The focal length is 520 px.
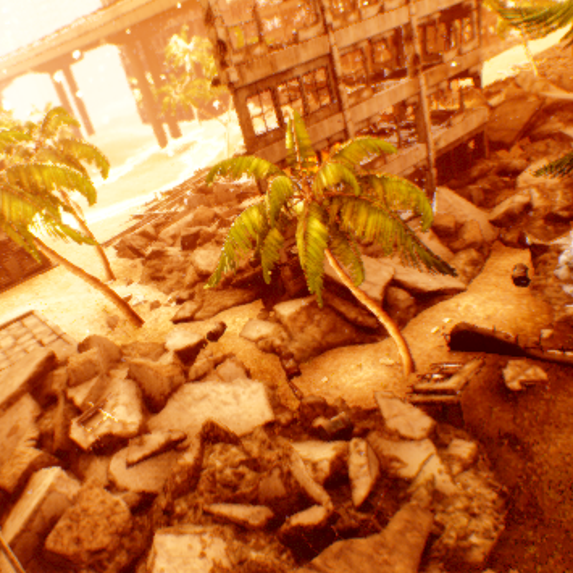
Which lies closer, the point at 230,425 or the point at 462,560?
the point at 462,560

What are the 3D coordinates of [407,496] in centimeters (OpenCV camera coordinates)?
(285, 508, 1342)

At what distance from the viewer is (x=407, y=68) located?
23694 mm

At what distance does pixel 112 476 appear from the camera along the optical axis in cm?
1367

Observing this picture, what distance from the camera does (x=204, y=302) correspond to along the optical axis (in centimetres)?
2418

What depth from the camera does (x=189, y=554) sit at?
11.7 metres

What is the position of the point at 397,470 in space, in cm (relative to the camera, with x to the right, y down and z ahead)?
(274, 467, 1400)

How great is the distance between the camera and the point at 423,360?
18.0 metres

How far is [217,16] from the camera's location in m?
16.3

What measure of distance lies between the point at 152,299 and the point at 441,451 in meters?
15.9

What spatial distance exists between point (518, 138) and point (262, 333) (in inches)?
754

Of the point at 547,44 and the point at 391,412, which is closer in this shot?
the point at 391,412

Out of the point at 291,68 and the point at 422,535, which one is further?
the point at 291,68

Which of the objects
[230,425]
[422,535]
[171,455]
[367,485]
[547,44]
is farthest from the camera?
[547,44]

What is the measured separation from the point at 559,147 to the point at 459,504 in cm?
2099

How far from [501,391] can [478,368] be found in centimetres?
103

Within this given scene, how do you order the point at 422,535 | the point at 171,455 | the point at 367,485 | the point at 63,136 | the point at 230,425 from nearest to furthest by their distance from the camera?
the point at 422,535 → the point at 367,485 → the point at 171,455 → the point at 230,425 → the point at 63,136

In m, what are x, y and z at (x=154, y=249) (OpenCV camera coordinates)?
(-7.54, -2.13, 28.27)

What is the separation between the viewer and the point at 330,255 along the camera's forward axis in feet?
52.0

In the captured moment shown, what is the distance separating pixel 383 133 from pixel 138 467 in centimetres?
2209

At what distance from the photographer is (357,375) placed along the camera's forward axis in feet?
60.0

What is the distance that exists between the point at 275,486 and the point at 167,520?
9.15 ft

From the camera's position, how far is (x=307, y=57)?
756 inches
